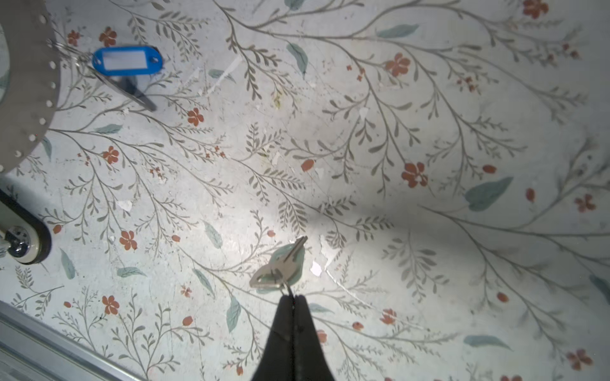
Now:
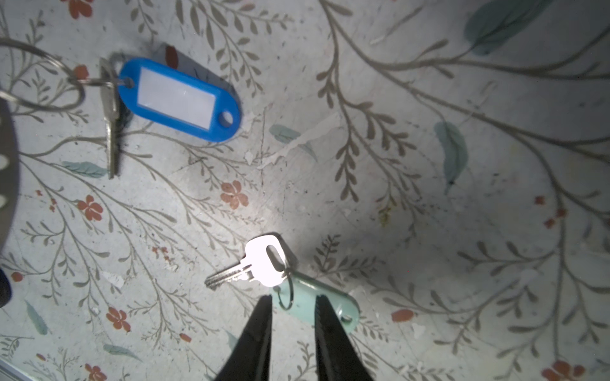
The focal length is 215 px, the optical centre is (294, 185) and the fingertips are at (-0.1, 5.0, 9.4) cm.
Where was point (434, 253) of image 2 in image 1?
[310, 115]
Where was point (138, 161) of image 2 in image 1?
[140, 114]
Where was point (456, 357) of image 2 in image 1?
[349, 184]
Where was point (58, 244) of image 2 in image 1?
[89, 190]
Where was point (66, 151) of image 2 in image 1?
[98, 121]
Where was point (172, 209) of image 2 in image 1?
[160, 138]
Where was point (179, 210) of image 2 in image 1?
[164, 137]
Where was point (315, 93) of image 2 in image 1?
[227, 49]
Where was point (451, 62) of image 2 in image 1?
[283, 16]
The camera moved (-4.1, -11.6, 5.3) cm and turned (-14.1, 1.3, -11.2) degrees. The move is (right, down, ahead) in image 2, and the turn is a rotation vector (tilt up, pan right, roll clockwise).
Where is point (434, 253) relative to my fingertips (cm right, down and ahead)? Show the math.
Match in image 1: (310, 115)
Lens distortion: small
With the camera's turn undone = (310, 115) rotated by (14.1, -1.3, 11.2) degrees = (327, 55)
Parallax in y = 55 - 253 = -198 px
Pixels from centre = 55 - 185 = -130 px
Depth = (focal length · move down - pixels from centre · move ahead) / parallax = (215 · (-11.6) - (-130) · 5.3) / (-198) = (-2494 - (-689)) / (-198) = -1805 / (-198) = 9.1 cm
Right of the camera ≈ 6.0 cm
Down from the camera ≈ 2.7 cm
From the fingertips = (right, down, depth) - fingertips = (6.0, 2.7, 9.1) - (-0.1, 5.0, 9.4) = (6.1, -2.3, -0.3) cm
Between the fingers? no
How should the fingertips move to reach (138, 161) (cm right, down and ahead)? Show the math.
Match in image 1: (140, 114)
Lens distortion: small
With the camera's turn undone = (140, 114) rotated by (14.1, -1.3, 11.2) degrees = (134, 11)
Parallax in y = 11 - 161 = -150 px
Pixels from centre = 11 - 185 = -174 px
Depth = (focal length · move down - pixels from centre · move ahead) / parallax = (215 · (-11.6) - (-174) · 5.3) / (-150) = (-2494 - (-922.2)) / (-150) = -1571.8 / (-150) = 10.5 cm
Right of the camera = (x - centre x) · depth / focal length = (138 - 294) · 10.5 / 215 = -7.6 cm
Down from the camera = (y - centre y) · depth / focal length = (161 - 185) · 10.5 / 215 = -1.2 cm
From the fingertips = (right, down, depth) - fingertips = (-7.6, -1.2, 10.5) - (-0.1, 5.0, 9.4) = (-7.5, -6.2, 1.1) cm
Between the fingers? no
